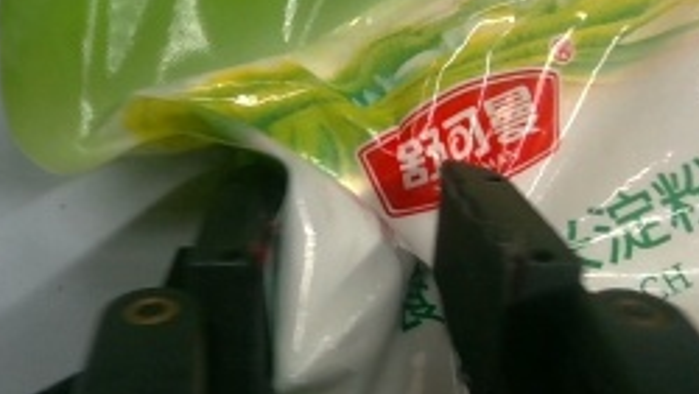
1. Could you estimate how far the spot at pixel (113,163) is from the camera? Use a full sentence.
From the look of it, the spot at pixel (113,163) is 0.111m from the camera.
2. How far does the spot at pixel (216,6) lie from the point of view of this shot? Use a full sentence.
The range from the camera to the spot at pixel (216,6) is 0.090m.
3. Need depth of the spot at pixel (390,4) from the camera. Use a full sentence.
The distance between the lens and the spot at pixel (390,4) is 0.100m.
4. Is the spot at pixel (48,93) out past 0.06m from the camera? Reply YES or NO.
YES
5. How far back from the lens is the spot at pixel (146,171)? Use a full sentence.
The estimated depth of the spot at pixel (146,171) from the camera is 0.102m.
6. Depth reading at the spot at pixel (269,48)? Use a full sentence.
The z-distance from the camera to the spot at pixel (269,48) is 0.093m.
7. Please report the distance between the lens and the spot at pixel (331,174). Use a full sentence.
The distance between the lens and the spot at pixel (331,174) is 0.090m.
